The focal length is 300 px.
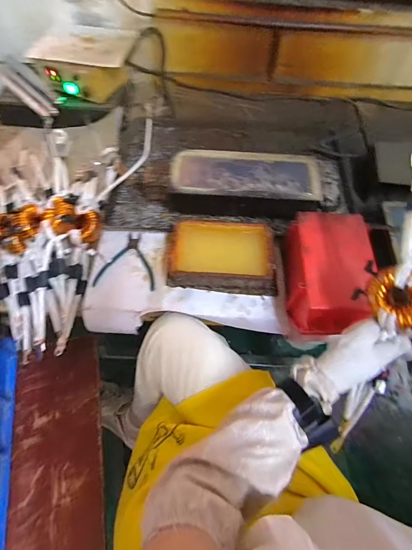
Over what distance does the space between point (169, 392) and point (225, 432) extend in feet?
0.60

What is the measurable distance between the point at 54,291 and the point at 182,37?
2.710 ft

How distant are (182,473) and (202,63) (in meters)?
1.07

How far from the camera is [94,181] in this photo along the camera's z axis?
696 mm

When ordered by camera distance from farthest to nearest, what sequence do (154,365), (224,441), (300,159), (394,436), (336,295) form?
(394,436)
(300,159)
(154,365)
(336,295)
(224,441)

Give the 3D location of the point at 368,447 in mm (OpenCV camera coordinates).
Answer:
(725, 764, 1344)

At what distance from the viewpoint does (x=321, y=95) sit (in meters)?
0.96

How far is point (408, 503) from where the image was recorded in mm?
1253

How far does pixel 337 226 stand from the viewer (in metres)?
0.57

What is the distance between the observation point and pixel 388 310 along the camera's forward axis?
0.39 meters

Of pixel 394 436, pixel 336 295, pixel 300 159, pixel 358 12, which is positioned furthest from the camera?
pixel 394 436

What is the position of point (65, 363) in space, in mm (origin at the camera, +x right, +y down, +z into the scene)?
(-293, 182, 661)

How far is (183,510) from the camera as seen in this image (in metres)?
0.29

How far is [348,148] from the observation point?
89.4 cm

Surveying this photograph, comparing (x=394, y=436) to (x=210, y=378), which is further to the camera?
(x=394, y=436)

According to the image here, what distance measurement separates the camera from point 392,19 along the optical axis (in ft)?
2.65

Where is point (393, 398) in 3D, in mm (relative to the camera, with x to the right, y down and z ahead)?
(823, 537, 1299)

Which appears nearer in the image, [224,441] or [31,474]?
[224,441]

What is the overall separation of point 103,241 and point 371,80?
1025mm

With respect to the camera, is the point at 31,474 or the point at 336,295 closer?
the point at 336,295

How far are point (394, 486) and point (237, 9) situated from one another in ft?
6.16

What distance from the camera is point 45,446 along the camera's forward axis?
2.018 ft

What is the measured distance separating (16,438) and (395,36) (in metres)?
1.42
